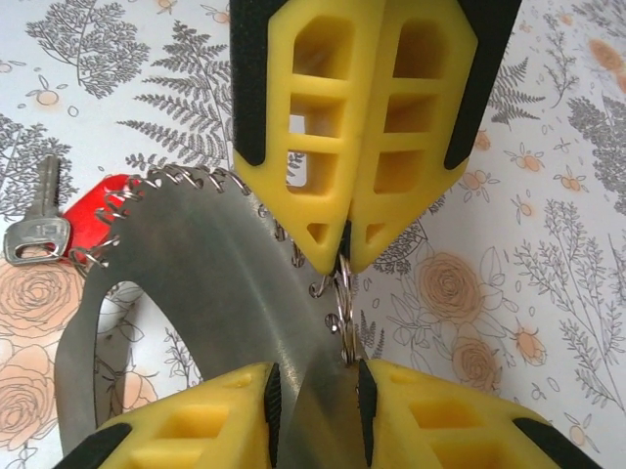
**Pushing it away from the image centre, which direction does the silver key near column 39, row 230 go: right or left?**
Left

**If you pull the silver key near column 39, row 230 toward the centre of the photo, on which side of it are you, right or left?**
Right

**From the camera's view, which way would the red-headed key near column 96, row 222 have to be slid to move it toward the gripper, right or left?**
Right

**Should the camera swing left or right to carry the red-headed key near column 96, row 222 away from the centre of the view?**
Right

